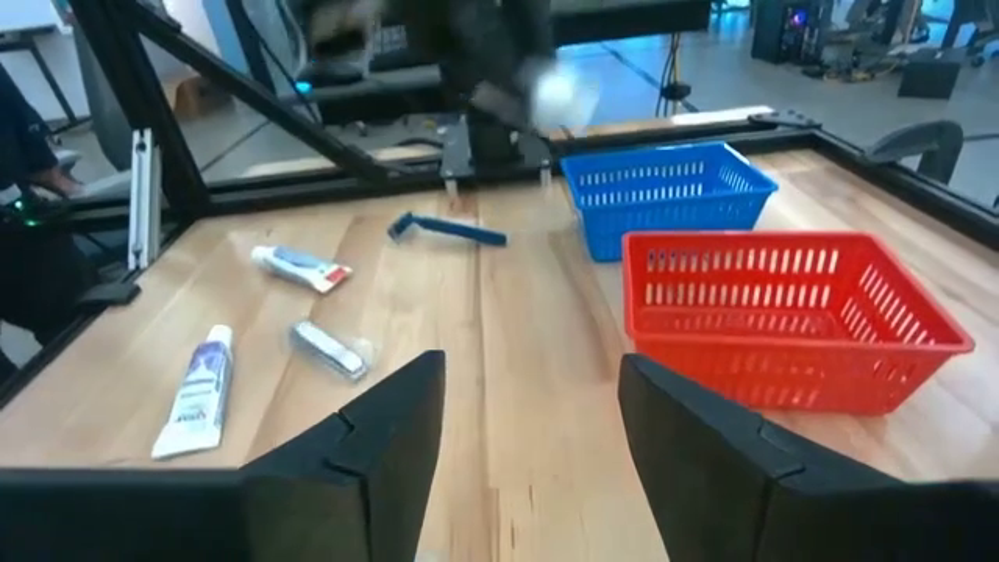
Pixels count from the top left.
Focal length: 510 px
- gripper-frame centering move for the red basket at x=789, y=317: 7.2 in right, 3.3 in down
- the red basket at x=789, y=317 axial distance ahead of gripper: 8.2 in
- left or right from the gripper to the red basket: Right
